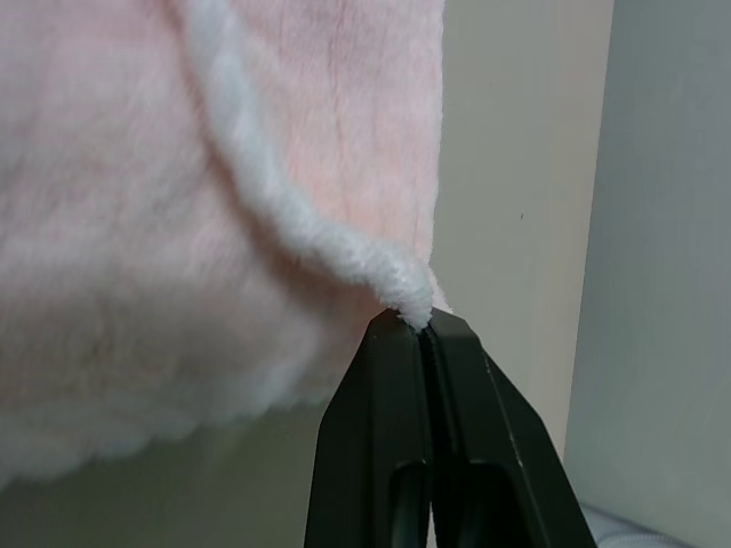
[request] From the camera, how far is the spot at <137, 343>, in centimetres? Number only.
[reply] 7.3
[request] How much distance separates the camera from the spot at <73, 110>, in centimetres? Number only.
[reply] 6.2
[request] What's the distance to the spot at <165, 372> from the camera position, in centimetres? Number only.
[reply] 7.8
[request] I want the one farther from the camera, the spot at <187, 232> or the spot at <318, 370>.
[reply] spot at <318, 370>
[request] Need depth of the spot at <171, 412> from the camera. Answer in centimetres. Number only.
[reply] 8.2
